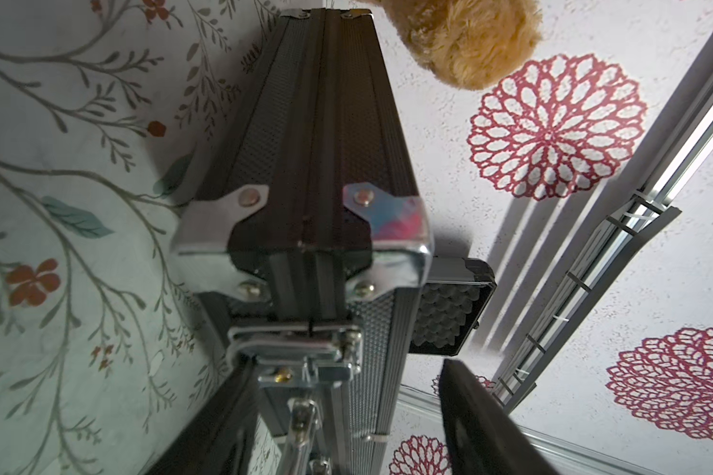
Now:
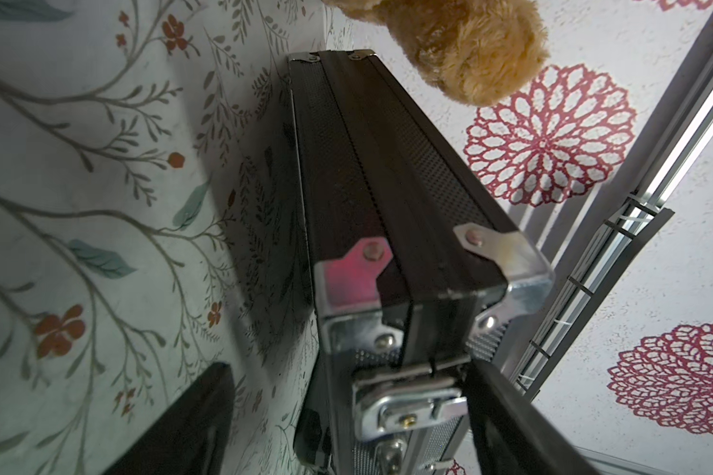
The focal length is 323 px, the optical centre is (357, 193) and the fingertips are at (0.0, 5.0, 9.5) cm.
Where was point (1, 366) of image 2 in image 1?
out of view
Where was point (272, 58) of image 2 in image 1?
[264, 35]
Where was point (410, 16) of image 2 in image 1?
out of view
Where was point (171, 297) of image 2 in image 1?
[151, 262]
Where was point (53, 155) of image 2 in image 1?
[23, 112]
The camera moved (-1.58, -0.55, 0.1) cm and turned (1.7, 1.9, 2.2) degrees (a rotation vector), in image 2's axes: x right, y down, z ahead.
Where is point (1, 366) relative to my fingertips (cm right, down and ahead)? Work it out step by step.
Same point in image 1: out of view, so can't triangulate
Depth ≈ 8.5 cm
Right of the camera ≈ -9.4 cm
Down from the camera ≈ 4.3 cm
From the fingertips = (right, down, depth) - fingertips = (-9.4, 4.3, 8.5) - (0.0, 5.0, 9.5) = (-9.4, -0.7, -1.0) cm
Between the fingers? no
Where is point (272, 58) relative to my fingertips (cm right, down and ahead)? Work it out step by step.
Same point in image 1: (264, 35)
Lens distortion: small
Without the rotation = (264, 35) rotated by (-1.7, -1.9, -2.2) degrees = (248, 49)
Shift in x = 248 - 272 = -24 px
Pixels from centre = 248 - 357 = -109 px
Depth = (focal length * move right - pixels from centre * move ahead) / shift = (323 * (-1.58) - (-109) * 0.1) / (-24) = (-510.34 - (-10.9)) / (-24) = -499.44 / (-24) = 20.8 cm
Right of the camera ≈ -5.4 cm
Down from the camera ≈ -8.1 cm
From the fingertips = (right, down, depth) - fingertips = (-5.4, -8.1, 20.8) - (0.0, 5.0, 9.5) = (-5.4, -13.1, 11.3) cm
Between the fingers? no
